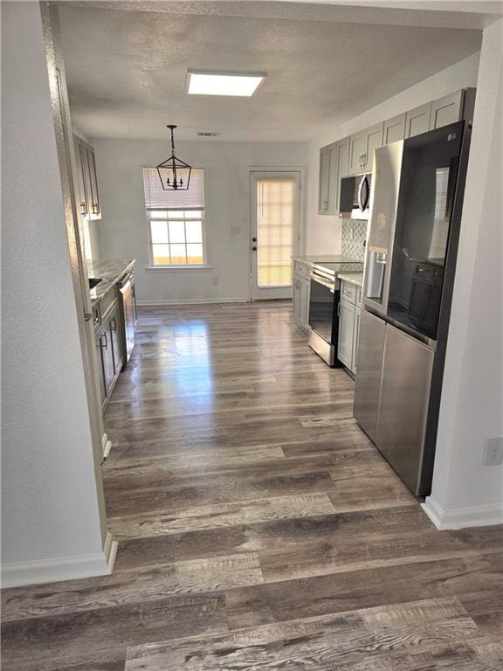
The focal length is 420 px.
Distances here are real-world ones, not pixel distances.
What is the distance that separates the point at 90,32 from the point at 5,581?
2882mm

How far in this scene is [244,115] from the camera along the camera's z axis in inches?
181

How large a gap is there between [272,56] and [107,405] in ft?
9.15

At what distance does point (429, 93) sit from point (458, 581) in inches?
134

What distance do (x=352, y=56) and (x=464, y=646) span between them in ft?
10.7

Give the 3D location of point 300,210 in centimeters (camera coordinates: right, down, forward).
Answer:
(81, -203, 692)

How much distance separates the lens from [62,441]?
1.66 meters

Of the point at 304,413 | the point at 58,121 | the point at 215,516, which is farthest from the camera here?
the point at 304,413

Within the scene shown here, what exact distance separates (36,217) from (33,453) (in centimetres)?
90

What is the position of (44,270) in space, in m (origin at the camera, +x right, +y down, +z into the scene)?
(-0.73, -0.23, 1.48)

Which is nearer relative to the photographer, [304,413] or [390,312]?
[390,312]

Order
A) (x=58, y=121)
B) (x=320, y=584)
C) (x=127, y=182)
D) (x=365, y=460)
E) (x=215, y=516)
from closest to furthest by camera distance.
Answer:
1. (x=58, y=121)
2. (x=320, y=584)
3. (x=215, y=516)
4. (x=365, y=460)
5. (x=127, y=182)

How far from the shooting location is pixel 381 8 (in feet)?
4.86

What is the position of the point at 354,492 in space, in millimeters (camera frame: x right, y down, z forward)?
(566, 858, 2320)

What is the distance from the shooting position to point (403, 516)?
83.9 inches

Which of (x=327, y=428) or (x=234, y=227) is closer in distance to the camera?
(x=327, y=428)

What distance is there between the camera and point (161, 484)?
94.1 inches

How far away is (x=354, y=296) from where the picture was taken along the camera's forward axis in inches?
146

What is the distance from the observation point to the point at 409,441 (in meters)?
2.29

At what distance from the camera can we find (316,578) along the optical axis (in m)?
1.77

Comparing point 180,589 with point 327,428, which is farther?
point 327,428

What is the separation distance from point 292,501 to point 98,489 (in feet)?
3.33

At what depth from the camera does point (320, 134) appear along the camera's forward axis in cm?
588
